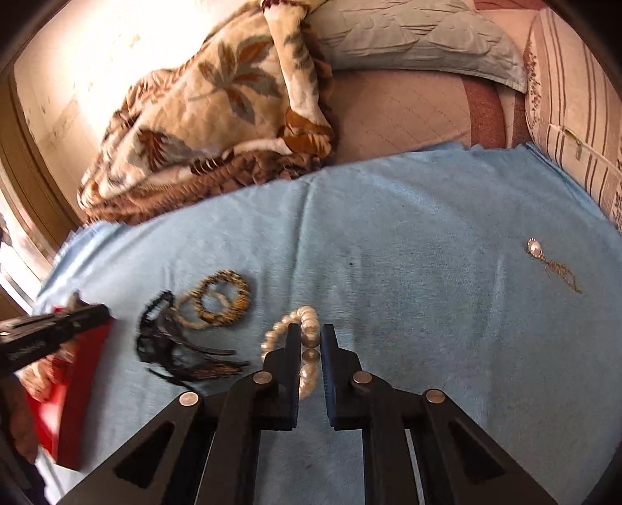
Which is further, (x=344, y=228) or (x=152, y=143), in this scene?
(x=152, y=143)

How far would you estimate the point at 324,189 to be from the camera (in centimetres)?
30.4

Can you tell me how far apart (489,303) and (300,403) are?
15.8cm

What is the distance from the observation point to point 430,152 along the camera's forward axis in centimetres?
31.1

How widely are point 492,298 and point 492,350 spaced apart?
0.04 meters

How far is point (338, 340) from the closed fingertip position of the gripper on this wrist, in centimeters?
4.5

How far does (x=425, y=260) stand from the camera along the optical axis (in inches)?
7.36

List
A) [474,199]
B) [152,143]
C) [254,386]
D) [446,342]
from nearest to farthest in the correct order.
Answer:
[254,386] → [446,342] → [474,199] → [152,143]

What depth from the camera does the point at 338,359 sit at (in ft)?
0.28

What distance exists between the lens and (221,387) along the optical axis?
161mm

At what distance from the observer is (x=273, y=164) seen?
0.36 m

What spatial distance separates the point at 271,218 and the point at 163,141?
0.800 feet

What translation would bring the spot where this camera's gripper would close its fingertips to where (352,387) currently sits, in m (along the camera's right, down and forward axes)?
(0.014, 0.003, -0.058)

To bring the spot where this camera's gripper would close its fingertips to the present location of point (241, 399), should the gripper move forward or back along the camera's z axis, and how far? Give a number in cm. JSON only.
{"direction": "back", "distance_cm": 6.7}

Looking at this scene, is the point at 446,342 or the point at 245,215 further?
the point at 245,215

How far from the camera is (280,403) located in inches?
2.61

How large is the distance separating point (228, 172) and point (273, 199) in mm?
118

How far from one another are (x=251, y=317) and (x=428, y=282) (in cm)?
15.0

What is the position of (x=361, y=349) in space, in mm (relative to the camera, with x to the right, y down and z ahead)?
(38, 56, 155)

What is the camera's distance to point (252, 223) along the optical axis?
0.29 metres

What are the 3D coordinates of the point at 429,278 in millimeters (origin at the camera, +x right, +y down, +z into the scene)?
(99, 8, 174)

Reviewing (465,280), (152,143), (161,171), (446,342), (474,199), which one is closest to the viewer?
(446,342)

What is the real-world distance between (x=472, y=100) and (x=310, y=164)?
12.73 inches

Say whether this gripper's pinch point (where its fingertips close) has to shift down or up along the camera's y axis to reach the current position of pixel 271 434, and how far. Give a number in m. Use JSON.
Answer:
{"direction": "down", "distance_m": 0.075}

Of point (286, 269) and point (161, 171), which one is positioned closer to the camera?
point (286, 269)

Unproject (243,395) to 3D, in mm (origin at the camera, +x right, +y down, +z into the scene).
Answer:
(-20, 39, 64)

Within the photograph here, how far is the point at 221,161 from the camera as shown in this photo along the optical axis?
0.35 metres
